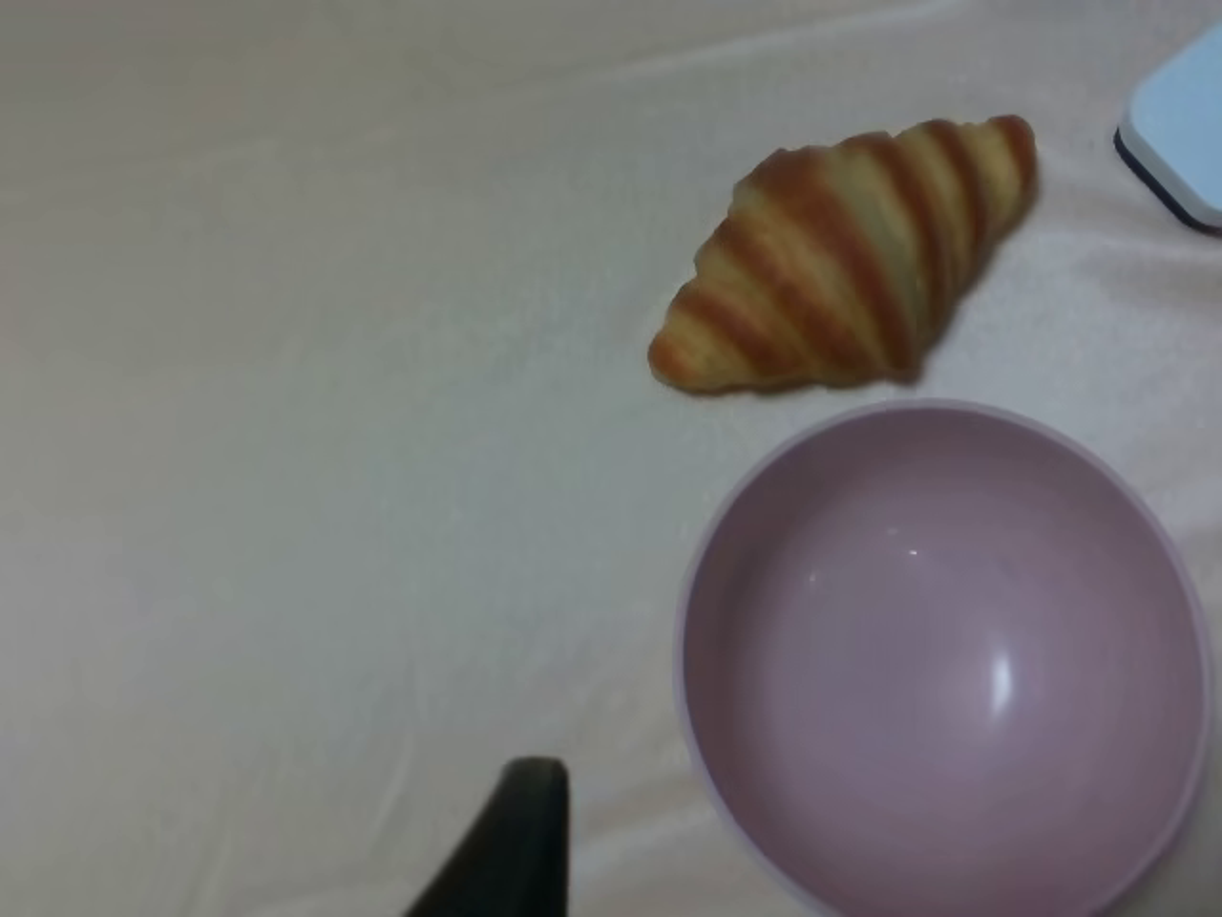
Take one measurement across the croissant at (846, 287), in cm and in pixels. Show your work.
True size ≈ 7.9 cm
Edges: (828, 148), (859, 384)
Apparent size = √((859 - 828)² + (384 - 148)²) = 238 px
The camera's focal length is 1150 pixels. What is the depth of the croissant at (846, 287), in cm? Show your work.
Depth = focal length × true size / apparent size = 1150 × 7.9 / 238 = 38.2 cm
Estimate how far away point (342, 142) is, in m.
0.426
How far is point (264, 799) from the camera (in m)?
0.375
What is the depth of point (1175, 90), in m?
0.394
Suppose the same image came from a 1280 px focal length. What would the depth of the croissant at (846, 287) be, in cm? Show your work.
Depth = focal length × true size / apparent size = 1280 × 7.9 / 238 = 42.5 cm
